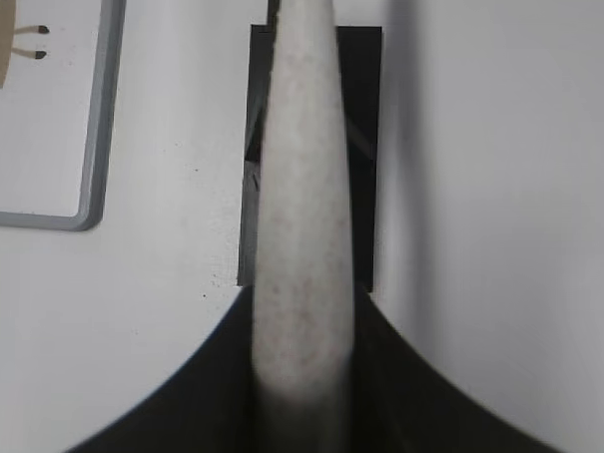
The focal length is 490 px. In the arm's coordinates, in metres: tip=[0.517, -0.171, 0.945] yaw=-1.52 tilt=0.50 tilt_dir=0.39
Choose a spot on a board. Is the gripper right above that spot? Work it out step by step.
Board: at (48, 150)
Where the gripper would land: (303, 323)
Offset right in the picture ≈ -0.178 m
Offset up in the picture ≈ 0.076 m
Picture right, in the arm's axes = (cos(yaw), sin(yaw)) = (cos(-1.52), sin(-1.52)) = (0.051, -0.999)
Picture up, in the arm's axes = (-sin(yaw), cos(yaw)) = (0.999, 0.051)
Move = offset right · picture right + offset up · picture up = -0.178 · (0.051, -0.999) + 0.076 · (0.999, 0.051) = (0.067, 0.182) m
Target = tip + move = (0.517, -0.171) + (0.067, 0.182) = (0.584, 0.011) m
Length of the move = √(0.067² + 0.182²) = 0.194 m
Lined up (within 0.02 m)? 0.194 ≥ 0.02, so no
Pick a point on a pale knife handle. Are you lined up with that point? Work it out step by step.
Pale knife handle: at (301, 200)
Where the gripper would land: (303, 323)
Offset right in the picture ≈ 0.006 m
Offset up in the picture ≈ 0.028 m
Picture right, in the arm's axes = (cos(yaw), sin(yaw)) = (cos(-1.52), sin(-1.52)) = (0.051, -0.999)
Picture up, in the arm's axes = (-sin(yaw), cos(yaw)) = (0.999, 0.051)
Move = offset right · picture right + offset up · picture up = 0.006 · (0.051, -0.999) + 0.028 · (0.999, 0.051) = (0.028, -0.005) m
Target = tip + move = (0.517, -0.171) + (0.028, -0.005) = (0.545, -0.176) m
Length of the move = √(0.028² + (-0.005)²) = 0.028 m
Lined up (within 0.02 m)? 0.028 ≥ 0.02, so no
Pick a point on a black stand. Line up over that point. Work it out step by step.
Black stand: at (365, 150)
Where the gripper would land: (303, 323)
Offset right in the picture ≈ 0.011 m
Offset up in the picture ≈ 0.068 m
Picture right, in the arm's axes = (cos(yaw), sin(yaw)) = (cos(-1.52), sin(-1.52)) = (0.051, -0.999)
Picture up, in the arm's axes = (-sin(yaw), cos(yaw)) = (0.999, 0.051)
Move = offset right · picture right + offset up · picture up = 0.011 · (0.051, -0.999) + 0.068 · (0.999, 0.051) = (0.068, -0.008) m
Target = tip + move = (0.517, -0.171) + (0.068, -0.008) = (0.585, -0.179) m
Length of the move = √(0.068² + (-0.008)²) = 0.068 m
Already lined up (within 0.02 m)? 0.068 ≥ 0.02, so no
